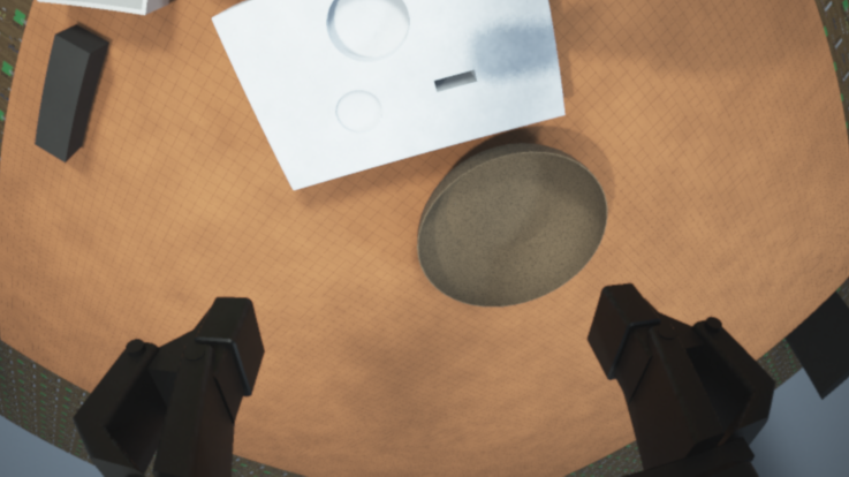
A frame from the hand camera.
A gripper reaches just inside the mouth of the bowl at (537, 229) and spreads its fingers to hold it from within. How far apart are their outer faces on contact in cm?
17.1 centimetres
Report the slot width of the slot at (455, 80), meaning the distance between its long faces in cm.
0.9 centimetres
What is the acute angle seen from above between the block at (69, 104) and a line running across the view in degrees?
53 degrees
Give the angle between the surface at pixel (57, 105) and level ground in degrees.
0 degrees
